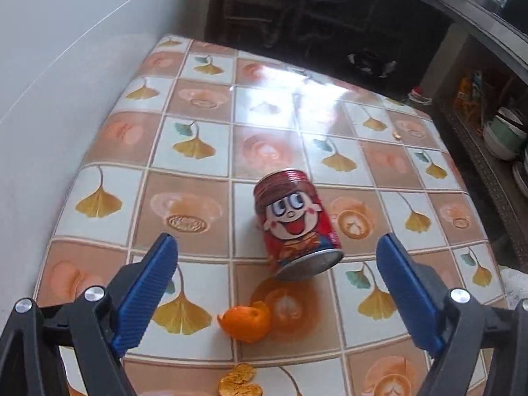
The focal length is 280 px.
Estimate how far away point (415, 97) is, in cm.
98.5
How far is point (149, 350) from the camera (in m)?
0.173
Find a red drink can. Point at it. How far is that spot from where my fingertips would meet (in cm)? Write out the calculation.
Where the fingertips would meet: at (273, 238), depth ≈ 13.1 cm
Red drink can: at (300, 235), depth ≈ 21.7 cm
Forward = object depth - fingertip depth = 21.7 - 13.1 = 8.6 cm
Right of the fingertips ≈ 2.1 cm
Down from the fingertips ≈ 2.1 cm
Distance = √(forward² + right² + down²) = √(8.6² + 2.1² + 2.1²) = 9.1 cm
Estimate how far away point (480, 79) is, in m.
0.841
